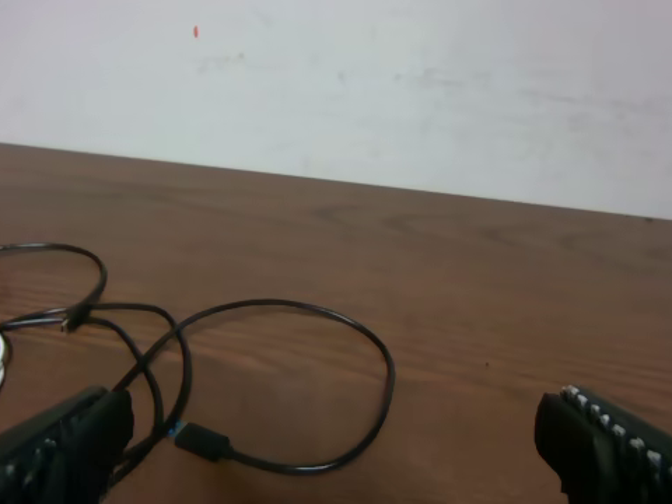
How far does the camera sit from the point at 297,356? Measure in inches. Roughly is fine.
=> 13 inches
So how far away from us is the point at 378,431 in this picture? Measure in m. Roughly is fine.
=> 0.29 metres
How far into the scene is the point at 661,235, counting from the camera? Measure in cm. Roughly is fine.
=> 57 centimetres
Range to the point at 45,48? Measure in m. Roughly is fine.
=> 0.56 metres
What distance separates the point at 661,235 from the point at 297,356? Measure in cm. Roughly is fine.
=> 51 centimetres
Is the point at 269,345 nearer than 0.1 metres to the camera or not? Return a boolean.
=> false
